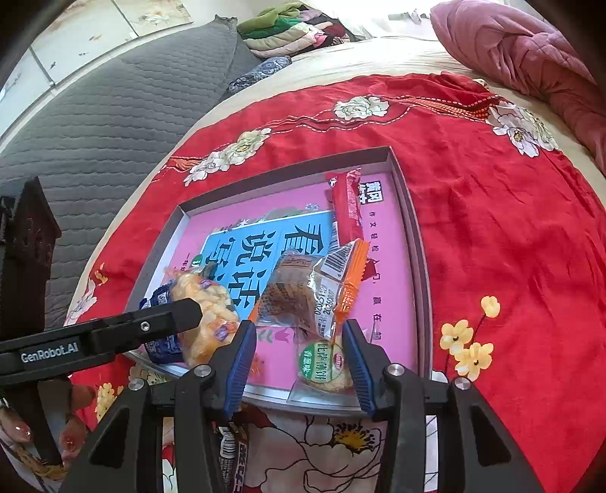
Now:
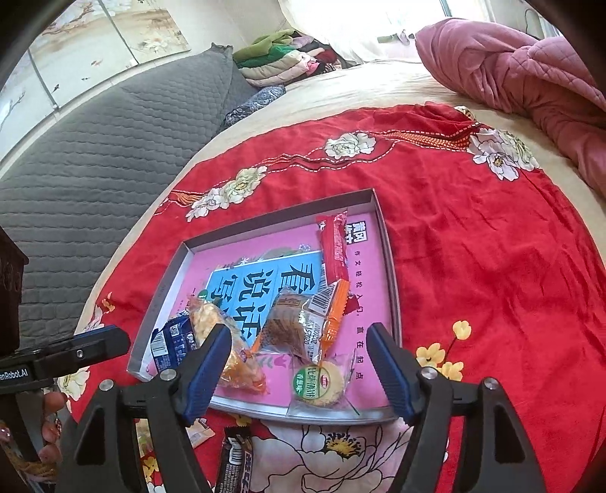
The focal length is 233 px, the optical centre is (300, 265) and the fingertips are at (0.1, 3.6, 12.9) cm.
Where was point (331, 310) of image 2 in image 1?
[348, 273]
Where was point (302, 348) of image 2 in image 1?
[311, 320]
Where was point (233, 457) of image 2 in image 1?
[225, 449]
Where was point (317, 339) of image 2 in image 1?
[331, 309]
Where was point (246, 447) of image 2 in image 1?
[240, 437]
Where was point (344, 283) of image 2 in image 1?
[362, 243]
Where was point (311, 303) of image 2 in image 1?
[324, 264]
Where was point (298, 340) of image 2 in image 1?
[306, 310]
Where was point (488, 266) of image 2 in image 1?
[516, 239]
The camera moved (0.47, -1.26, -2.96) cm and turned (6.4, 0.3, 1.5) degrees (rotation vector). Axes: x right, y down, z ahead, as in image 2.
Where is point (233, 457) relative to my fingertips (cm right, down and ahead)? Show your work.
Match in image 1: (225, 449)
Lens distortion: too large to triangulate
Estimated depth ≈ 12.3 cm
Right of the camera ≈ -4.9 cm
Down from the camera ≈ 14.1 cm
Offset = (right, down, depth) − fingertips = (-4.9, 14.1, 12.3) − (0.1, 3.6, 12.9) = (-5.0, 10.5, -0.6) cm
Between the fingers? no
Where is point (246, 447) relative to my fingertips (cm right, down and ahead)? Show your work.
Match in image 1: (240, 437)
Lens distortion: too large to triangulate
Estimated depth ≈ 13.9 cm
Right of the camera ≈ -4.3 cm
Down from the camera ≈ 14.4 cm
Offset = (right, down, depth) − fingertips = (-4.3, 14.4, 13.9) − (0.1, 3.6, 12.9) = (-4.4, 10.8, 1.0) cm
Between the fingers? no
